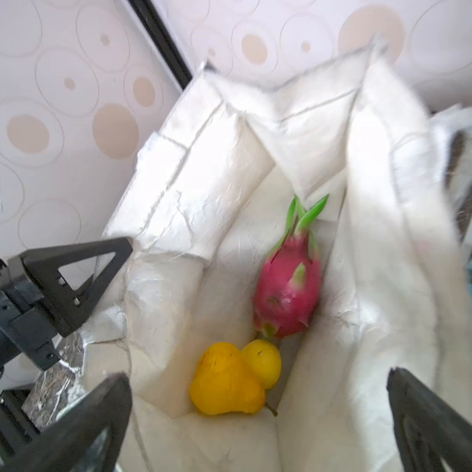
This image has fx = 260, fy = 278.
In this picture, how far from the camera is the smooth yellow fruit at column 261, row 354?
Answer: 32.7 cm
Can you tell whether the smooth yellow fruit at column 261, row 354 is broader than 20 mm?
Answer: yes
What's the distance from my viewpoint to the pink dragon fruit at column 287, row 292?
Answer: 32.0 cm
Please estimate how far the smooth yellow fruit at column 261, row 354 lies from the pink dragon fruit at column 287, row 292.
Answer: 8.1 cm
